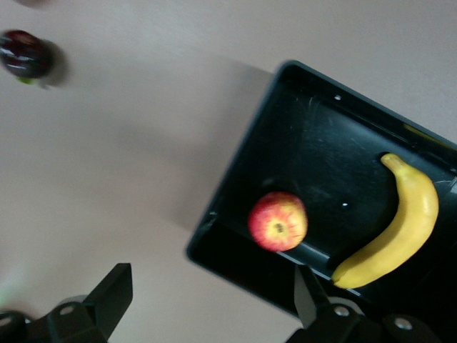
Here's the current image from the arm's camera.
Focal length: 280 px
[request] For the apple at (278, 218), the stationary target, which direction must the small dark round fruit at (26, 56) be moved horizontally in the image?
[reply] Right
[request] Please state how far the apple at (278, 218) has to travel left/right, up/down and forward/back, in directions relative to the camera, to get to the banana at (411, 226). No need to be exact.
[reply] Right by 157 millimeters; down by 10 millimeters; back by 3 millimeters
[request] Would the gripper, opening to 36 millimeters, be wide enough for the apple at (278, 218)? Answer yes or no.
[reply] No
